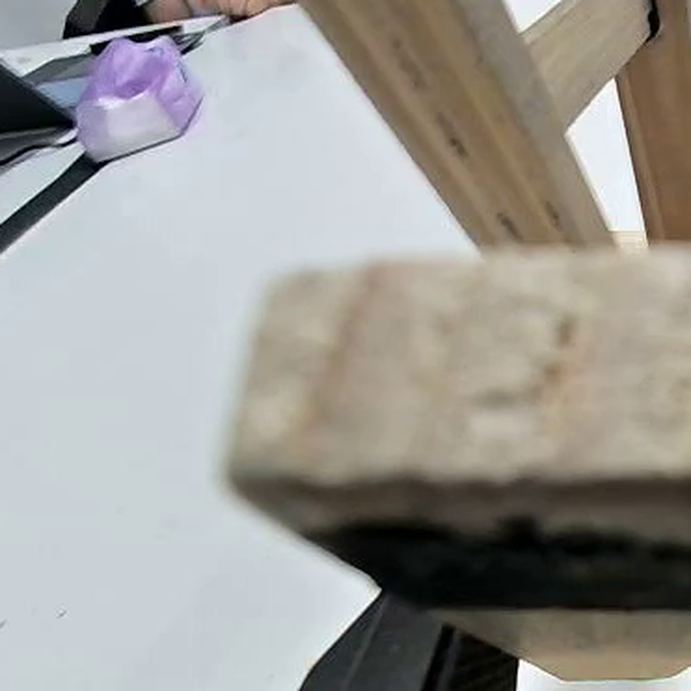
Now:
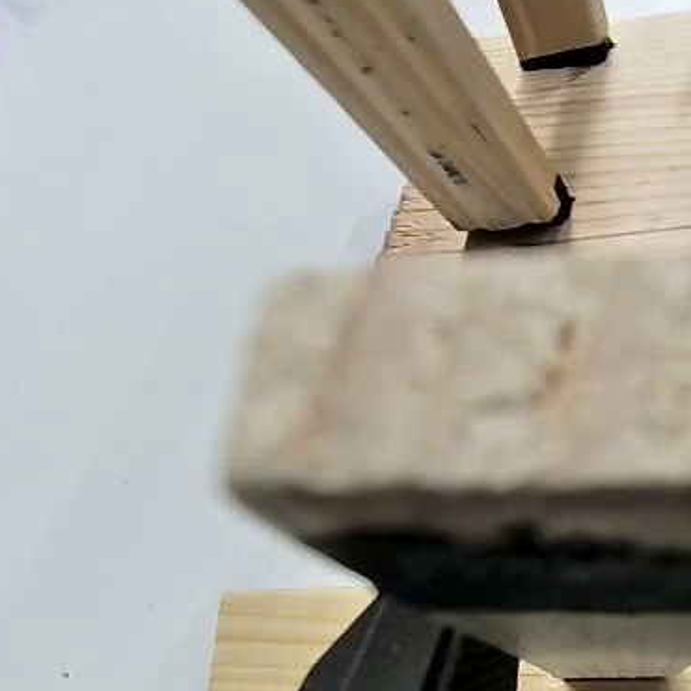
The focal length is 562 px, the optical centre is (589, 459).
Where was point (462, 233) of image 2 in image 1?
hidden
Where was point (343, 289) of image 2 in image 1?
on the gripper
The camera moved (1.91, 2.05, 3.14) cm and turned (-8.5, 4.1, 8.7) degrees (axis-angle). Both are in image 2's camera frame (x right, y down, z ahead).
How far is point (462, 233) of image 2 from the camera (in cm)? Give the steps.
In image 1: hidden, so can't triangulate
Estimated depth ≈ 18.8 cm
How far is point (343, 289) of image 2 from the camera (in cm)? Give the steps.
In image 1: it moves with the camera, so can't triangulate
Estimated depth ≈ 3.8 cm
